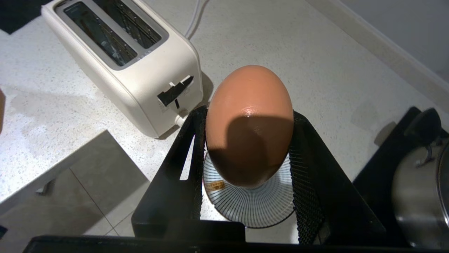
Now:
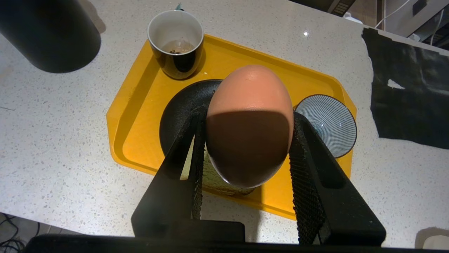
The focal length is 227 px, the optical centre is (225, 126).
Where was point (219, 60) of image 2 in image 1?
hidden
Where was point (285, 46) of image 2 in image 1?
[220, 46]
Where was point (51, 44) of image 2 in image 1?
out of view
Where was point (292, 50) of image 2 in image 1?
[227, 49]
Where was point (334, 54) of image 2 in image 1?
[267, 44]
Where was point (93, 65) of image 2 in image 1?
[32, 106]
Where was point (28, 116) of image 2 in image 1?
out of view
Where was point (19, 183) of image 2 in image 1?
out of view
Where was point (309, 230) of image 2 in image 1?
on the gripper
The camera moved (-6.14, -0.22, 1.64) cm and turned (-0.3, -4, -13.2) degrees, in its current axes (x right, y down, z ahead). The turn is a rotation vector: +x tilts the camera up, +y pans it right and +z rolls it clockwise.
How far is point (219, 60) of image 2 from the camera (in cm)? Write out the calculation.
Same point in image 1: hidden, so can't triangulate
Estimated depth ≈ 44.4 cm
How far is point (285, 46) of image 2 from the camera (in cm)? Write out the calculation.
Same point in image 1: (220, 46)
Lens distortion: small
With the camera's turn undone = (220, 46) rotated by (0.3, 4, 13.2) degrees = (254, 47)
Parallax in x = 254 - 285 = -31 px
Pixels from centre = 254 - 225 = 29 px
Depth = (focal length * move right - pixels from centre * move ahead) / parallax = (227 * (-6.14) - 29 * 1.64) / (-31) = (-1393.78 - 47.56) / (-31) = -1441.34 / (-31) = 46.5 cm
